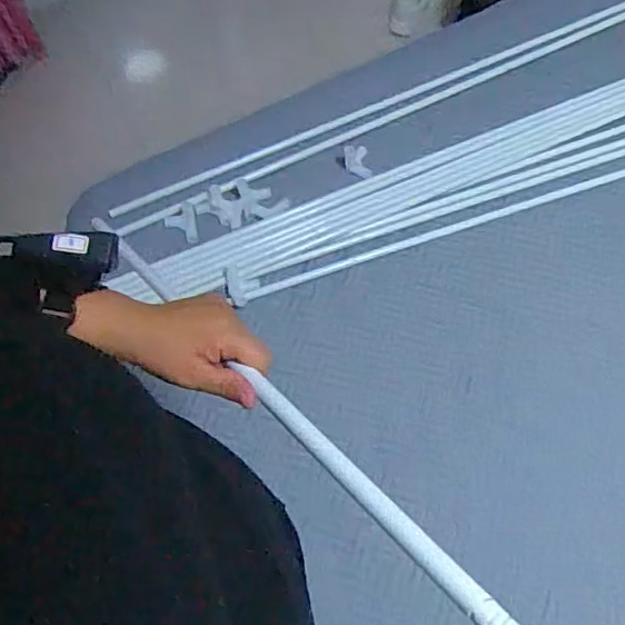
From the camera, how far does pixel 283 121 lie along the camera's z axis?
118.7 centimetres

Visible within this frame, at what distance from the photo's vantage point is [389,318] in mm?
1023

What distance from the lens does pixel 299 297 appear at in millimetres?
1038

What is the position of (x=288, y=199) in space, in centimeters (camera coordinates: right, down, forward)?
(-4.3, -20.4, 112.0)

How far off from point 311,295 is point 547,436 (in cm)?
42.8

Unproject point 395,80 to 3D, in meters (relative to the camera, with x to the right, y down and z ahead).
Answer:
(0.162, -0.454, 1.213)

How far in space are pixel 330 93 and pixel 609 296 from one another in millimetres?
640

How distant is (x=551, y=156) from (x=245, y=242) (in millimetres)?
572

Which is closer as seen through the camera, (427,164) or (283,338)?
(283,338)

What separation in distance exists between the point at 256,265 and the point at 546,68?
70.8cm

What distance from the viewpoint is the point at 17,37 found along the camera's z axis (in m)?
1.851

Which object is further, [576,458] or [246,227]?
[246,227]

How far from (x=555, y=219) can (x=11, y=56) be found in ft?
5.641

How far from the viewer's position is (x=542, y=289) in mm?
1022

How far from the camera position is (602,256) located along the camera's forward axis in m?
1.045

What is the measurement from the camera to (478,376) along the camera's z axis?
0.969 metres

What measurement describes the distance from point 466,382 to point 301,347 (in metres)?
0.267

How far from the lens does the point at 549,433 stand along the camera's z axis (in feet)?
3.053

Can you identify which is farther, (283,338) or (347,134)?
(347,134)

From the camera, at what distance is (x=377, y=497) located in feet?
1.177

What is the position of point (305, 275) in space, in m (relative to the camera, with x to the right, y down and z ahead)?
(-0.012, -0.063, 1.050)
